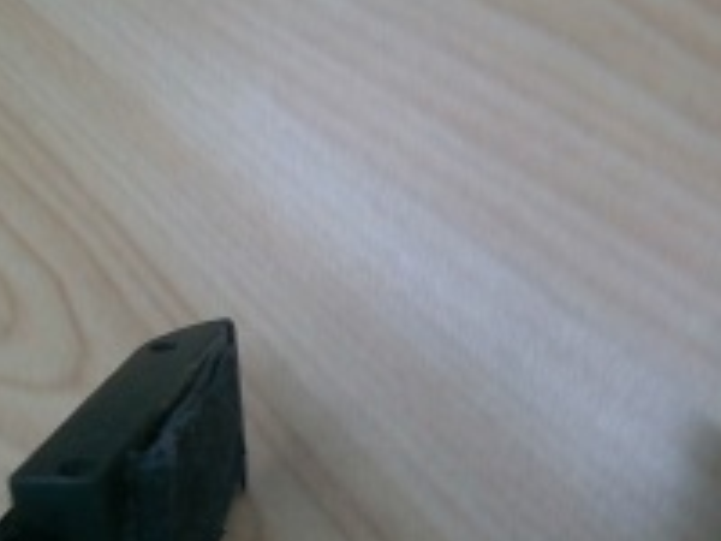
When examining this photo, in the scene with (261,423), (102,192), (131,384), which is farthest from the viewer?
(102,192)

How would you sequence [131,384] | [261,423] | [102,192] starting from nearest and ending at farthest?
1. [131,384]
2. [261,423]
3. [102,192]

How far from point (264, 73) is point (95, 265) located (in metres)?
0.04

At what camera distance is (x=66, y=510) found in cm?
6.5

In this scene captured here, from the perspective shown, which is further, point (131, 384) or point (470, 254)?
point (470, 254)

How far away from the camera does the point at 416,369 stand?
0.12 m

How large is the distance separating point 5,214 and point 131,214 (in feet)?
0.07

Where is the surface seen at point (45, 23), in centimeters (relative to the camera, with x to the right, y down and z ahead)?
(-5.8, -4.6, 15.5)

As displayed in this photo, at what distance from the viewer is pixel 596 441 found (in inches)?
4.23

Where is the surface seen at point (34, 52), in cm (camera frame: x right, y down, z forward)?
(-5.9, -4.0, 15.2)

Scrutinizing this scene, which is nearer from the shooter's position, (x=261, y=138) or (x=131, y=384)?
(x=131, y=384)

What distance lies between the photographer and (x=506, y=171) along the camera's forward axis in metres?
0.13

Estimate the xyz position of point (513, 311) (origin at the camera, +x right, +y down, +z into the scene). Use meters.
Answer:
(0.024, 0.006, 0.118)

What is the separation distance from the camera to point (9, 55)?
0.501 ft

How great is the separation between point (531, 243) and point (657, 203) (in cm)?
2.3

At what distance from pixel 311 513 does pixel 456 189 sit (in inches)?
2.23

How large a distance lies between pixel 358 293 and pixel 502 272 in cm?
2.3

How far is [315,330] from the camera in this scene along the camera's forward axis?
0.393 feet

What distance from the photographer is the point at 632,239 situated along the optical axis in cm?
12.3

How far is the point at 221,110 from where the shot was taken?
0.464ft

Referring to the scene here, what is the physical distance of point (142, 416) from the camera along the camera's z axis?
0.244ft

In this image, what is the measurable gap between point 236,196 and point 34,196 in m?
0.03
